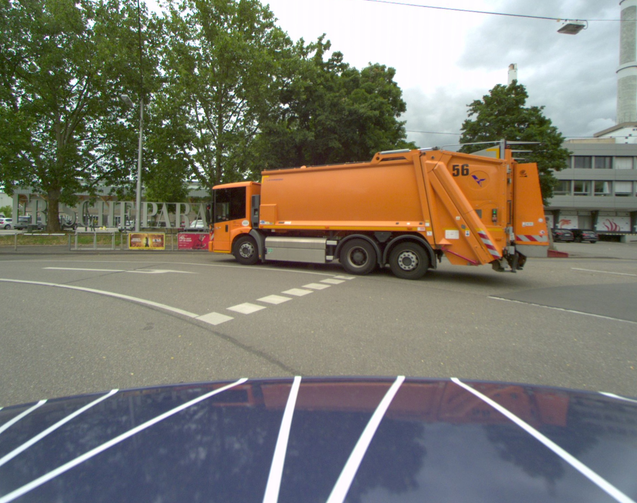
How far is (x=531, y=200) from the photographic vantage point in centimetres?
688

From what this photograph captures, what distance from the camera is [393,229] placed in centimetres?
843

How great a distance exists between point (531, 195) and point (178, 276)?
9114 millimetres

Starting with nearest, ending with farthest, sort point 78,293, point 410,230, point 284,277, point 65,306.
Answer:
point 65,306 → point 78,293 → point 410,230 → point 284,277

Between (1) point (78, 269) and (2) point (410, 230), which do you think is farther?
(1) point (78, 269)

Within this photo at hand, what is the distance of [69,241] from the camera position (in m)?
17.7

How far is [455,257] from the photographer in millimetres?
8126

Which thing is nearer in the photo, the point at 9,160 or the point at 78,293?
the point at 78,293

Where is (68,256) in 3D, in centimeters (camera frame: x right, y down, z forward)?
(-1249, 25, 1440)

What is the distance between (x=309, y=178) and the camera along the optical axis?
9.13 meters

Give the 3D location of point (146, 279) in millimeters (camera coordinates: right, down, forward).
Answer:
(-4741, 743, 8093)

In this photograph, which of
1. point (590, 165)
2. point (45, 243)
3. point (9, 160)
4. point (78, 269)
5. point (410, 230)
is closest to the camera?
point (410, 230)

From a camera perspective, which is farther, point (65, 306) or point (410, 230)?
point (410, 230)

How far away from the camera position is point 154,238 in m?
15.4

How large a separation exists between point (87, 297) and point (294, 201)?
225 inches

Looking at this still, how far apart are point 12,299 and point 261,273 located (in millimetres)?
5673

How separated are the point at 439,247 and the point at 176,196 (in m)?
39.7

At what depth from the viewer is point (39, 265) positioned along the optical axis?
412 inches

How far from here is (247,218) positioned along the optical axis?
10076 mm

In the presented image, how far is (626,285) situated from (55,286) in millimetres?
14781

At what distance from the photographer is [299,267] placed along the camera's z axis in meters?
10.9

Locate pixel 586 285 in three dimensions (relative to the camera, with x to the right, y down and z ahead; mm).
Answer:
(7232, 889, 9001)

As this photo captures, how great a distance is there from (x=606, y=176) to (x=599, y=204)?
3744mm
